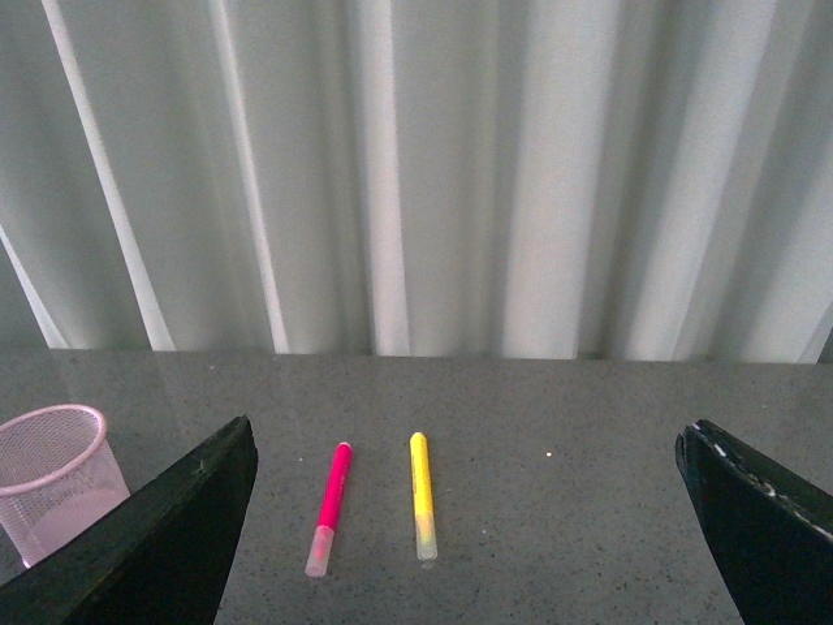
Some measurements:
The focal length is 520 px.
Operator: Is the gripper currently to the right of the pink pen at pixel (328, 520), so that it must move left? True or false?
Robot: True.
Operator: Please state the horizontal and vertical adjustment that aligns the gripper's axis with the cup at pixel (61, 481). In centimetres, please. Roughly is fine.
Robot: 24 to the left, 19 down
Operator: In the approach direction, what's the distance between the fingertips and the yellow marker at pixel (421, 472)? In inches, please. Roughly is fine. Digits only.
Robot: 10
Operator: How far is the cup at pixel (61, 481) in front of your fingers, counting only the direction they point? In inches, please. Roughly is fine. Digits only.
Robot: 6
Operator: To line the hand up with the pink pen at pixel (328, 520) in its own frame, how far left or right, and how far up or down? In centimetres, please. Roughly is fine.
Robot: 8 to the left, 28 down
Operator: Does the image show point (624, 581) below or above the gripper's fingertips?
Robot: Below.
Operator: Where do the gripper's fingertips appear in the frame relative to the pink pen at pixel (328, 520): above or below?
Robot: Above.
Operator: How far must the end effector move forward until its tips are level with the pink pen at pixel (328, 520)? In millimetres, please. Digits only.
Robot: 207
